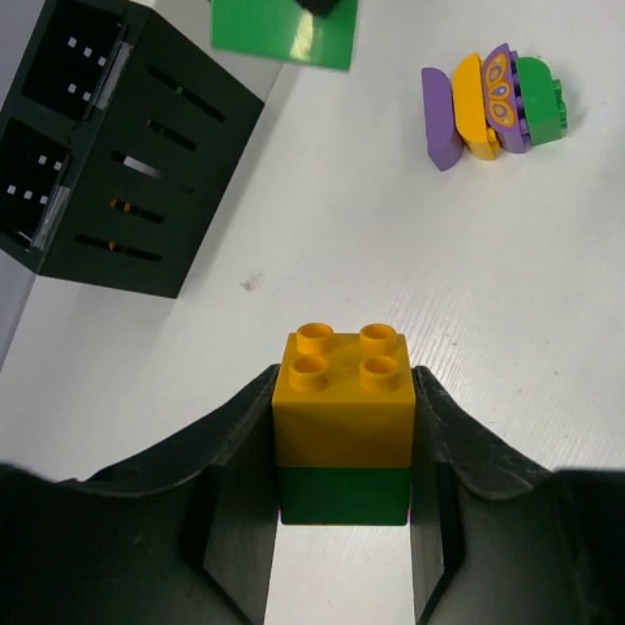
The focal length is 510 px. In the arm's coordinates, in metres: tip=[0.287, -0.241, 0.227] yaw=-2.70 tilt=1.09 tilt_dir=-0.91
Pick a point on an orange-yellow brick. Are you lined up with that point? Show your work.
Orange-yellow brick: at (345, 378)
Spot straight below the gripper: (476, 392)
Gap right in the image ≈ 0.015 m, ignoring height (the point only appears left of the landing spot because of the viewpoint)
Gap up in the image ≈ -0.001 m
Image right, in the arm's axes = (cos(yaw), sin(yaw)) = (cos(-2.70), sin(-2.70)) = (-0.904, -0.427)
Image up, in the arm's axes = (-sin(yaw), cos(yaw)) = (0.427, -0.904)
Move = gap right × image right + gap up × image up = 0.015 × (-0.904, -0.427) + (-0.001) × (0.427, -0.904) = (-0.014, -0.006) m
New position = tip + move = (0.287, -0.241) + (-0.014, -0.006) = (0.273, -0.247) m
Length of the move = √((-0.014)² + (-0.006)²) = 0.015 m
Lined up (within 0.02 m)? 0.015 < 0.02, so yes
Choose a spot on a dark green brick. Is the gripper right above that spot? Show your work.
Dark green brick: at (343, 495)
Spot straight below the gripper: (476, 392)
Gap right in the image ≈ 0.010 m, ignoring height (the point only appears left of the landing spot because of the viewpoint)
Gap up in the image ≈ -0.029 m
Image right, in the arm's axes = (cos(yaw), sin(yaw)) = (cos(-2.70), sin(-2.70)) = (-0.904, -0.427)
Image up, in the arm's axes = (-sin(yaw), cos(yaw)) = (0.427, -0.904)
Move = gap right × image right + gap up × image up = 0.010 × (-0.904, -0.427) + (-0.029) × (0.427, -0.904) = (-0.021, 0.022) m
New position = tip + move = (0.287, -0.241) + (-0.021, 0.022) = (0.266, -0.219) m
Length of the move = √((-0.021)² + 0.022²) = 0.030 m
Lined up (within 0.02 m)? 0.030 ≥ 0.02, so no
